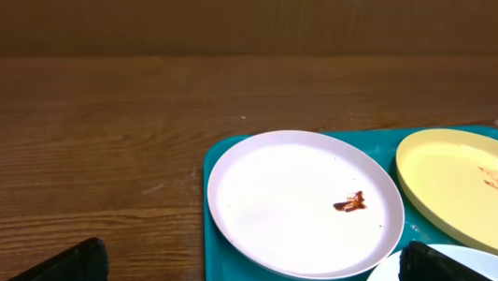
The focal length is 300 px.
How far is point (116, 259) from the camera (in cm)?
25.3
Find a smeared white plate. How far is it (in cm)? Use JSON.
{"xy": [300, 202], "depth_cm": 30.6}
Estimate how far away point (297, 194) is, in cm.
31.4
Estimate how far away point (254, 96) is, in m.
0.477
